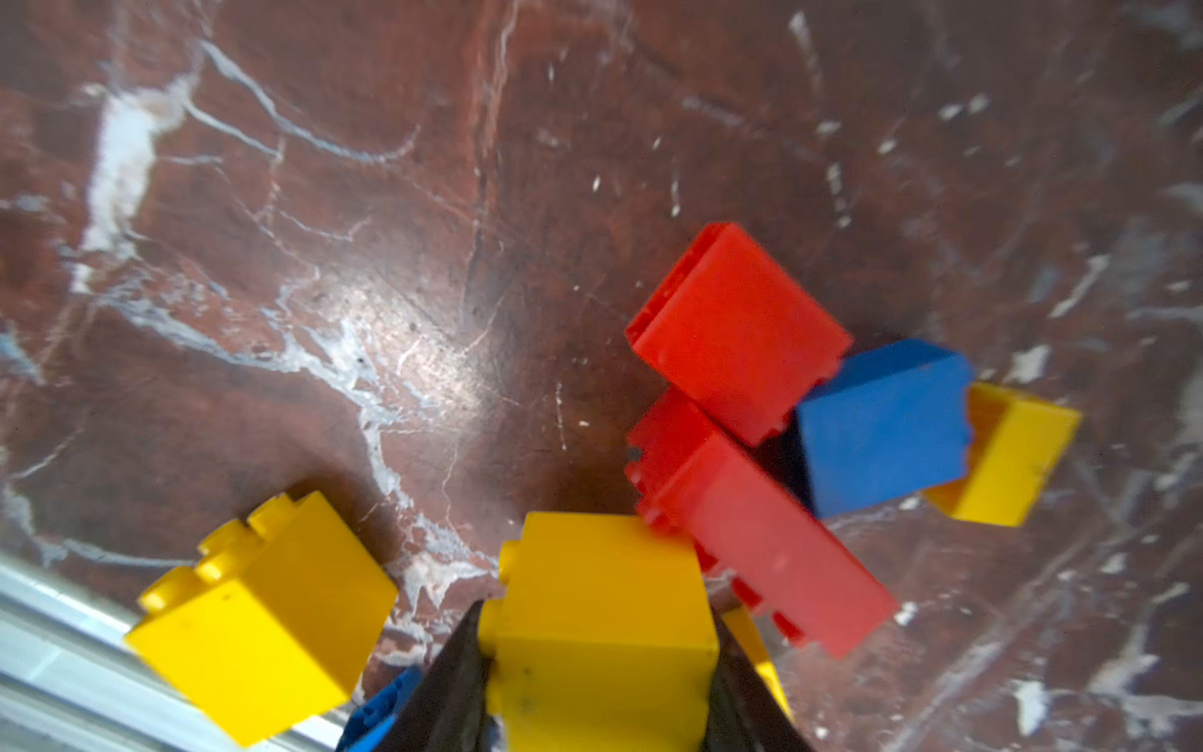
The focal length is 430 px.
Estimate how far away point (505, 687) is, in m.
0.077
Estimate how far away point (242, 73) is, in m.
0.088
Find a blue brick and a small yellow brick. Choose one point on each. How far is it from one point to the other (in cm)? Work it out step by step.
Blue brick: at (883, 421), depth ≈ 10.1 cm
Small yellow brick: at (599, 640), depth ≈ 7.3 cm
Difference across the image ≈ 7.6 cm
Depth difference = 10.1 - 7.3 = 2.8 cm
Total distance = sqrt(difference across the image^2 + depth difference^2) = sqrt(7.6^2 + 2.8^2) = 8.1 cm
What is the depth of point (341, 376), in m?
0.108
